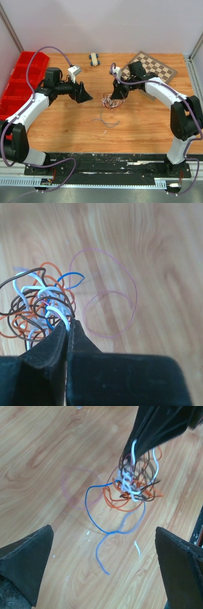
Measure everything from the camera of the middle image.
Please estimate how far point <10, 302> lies from point <30, 242>. (in m) 0.110
From the viewpoint of this shot, is point <30, 242> under 0.4 metres away? (Y/N) Y
Does point <126, 339> lie beyond 0.4 metres of the camera? (Y/N) N
